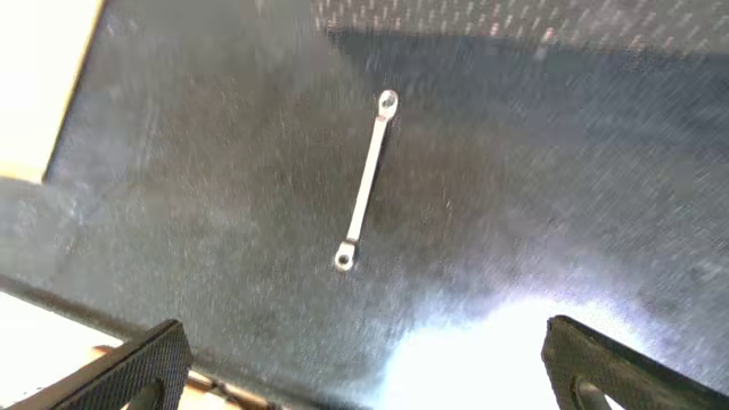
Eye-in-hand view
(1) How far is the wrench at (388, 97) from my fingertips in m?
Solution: About 0.357 meters
